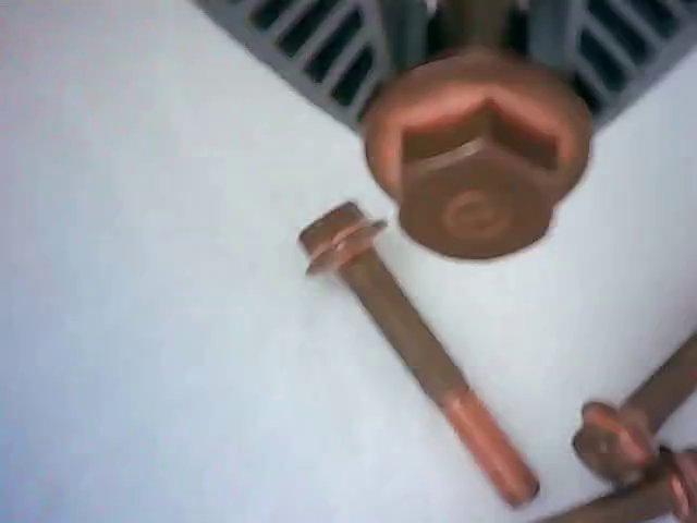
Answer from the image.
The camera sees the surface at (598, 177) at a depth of 0.221 m.
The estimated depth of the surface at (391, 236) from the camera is 0.238 m.
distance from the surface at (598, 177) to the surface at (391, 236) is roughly 0.096 m
